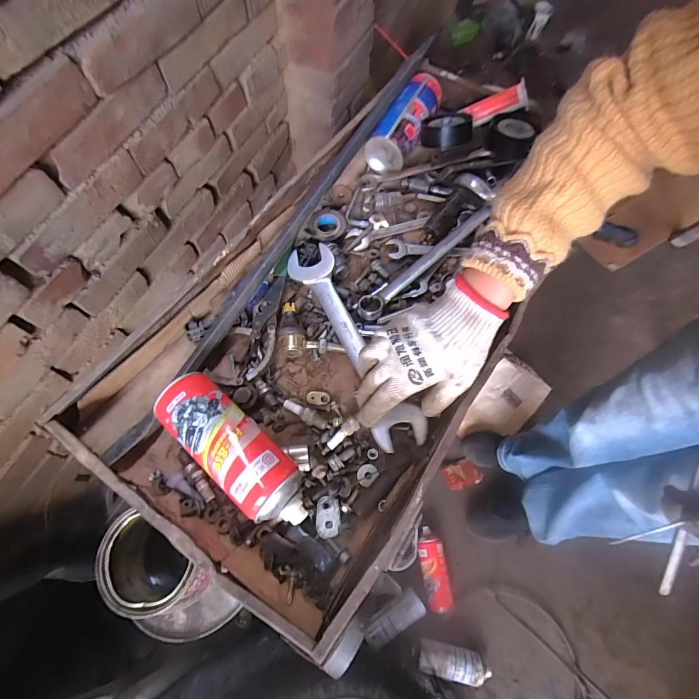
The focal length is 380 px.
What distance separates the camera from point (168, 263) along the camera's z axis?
77.0 centimetres

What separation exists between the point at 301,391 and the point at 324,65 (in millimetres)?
762

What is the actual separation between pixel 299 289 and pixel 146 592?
0.57m

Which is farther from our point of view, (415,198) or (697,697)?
(697,697)

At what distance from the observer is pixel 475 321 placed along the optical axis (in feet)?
1.14

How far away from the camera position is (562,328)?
129.4 centimetres

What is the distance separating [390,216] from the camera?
574 millimetres

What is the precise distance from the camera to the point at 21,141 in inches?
17.45

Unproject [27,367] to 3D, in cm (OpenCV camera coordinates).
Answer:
(-49.9, 2.8, 58.8)

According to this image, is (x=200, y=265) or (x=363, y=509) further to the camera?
(x=200, y=265)

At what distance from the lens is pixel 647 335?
1282 millimetres

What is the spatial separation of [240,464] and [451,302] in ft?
0.82

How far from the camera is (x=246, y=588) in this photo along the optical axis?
13.63 inches

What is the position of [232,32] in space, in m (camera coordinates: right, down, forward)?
(-0.196, -0.532, 0.636)

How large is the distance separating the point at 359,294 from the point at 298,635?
375 millimetres

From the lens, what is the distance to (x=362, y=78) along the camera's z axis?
0.97 meters

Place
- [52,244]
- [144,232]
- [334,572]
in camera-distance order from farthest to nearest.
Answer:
[144,232]
[52,244]
[334,572]

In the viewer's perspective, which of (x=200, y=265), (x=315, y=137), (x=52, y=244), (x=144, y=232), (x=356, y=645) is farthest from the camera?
(x=315, y=137)

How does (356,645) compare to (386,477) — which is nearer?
(356,645)

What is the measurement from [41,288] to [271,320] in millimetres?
356

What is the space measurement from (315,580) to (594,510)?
2.259 feet

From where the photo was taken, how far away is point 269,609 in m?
0.33

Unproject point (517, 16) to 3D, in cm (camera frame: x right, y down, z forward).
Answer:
(85.7, -169.6, 193.2)
